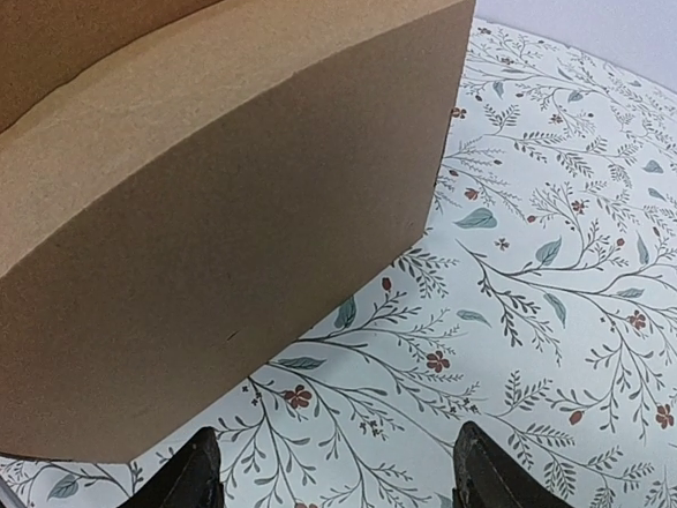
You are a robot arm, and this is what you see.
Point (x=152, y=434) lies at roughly 19.7 centimetres from the camera.
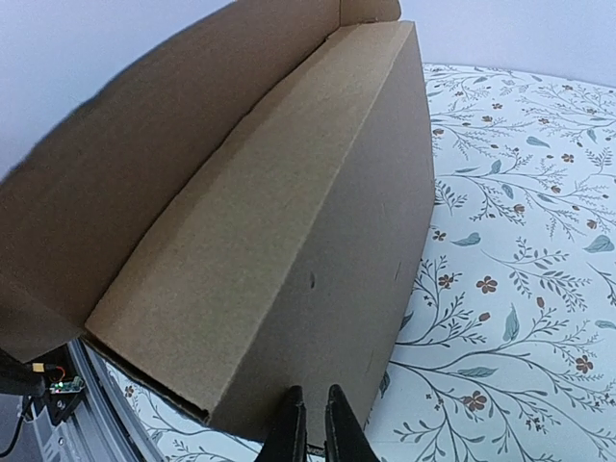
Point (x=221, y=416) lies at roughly 6.4 centimetres from the camera.
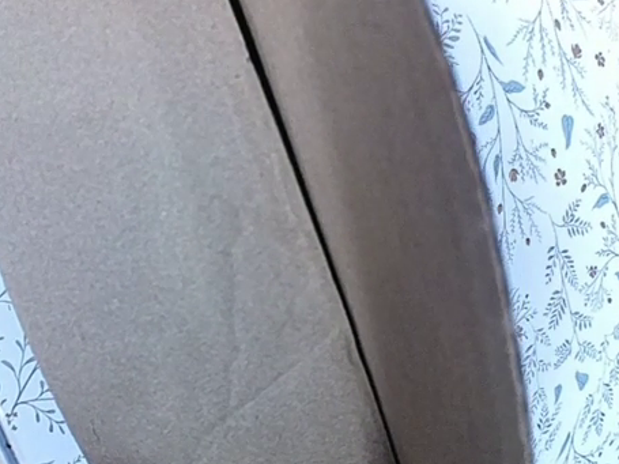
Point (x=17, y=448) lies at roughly 25.0 centimetres from the camera.
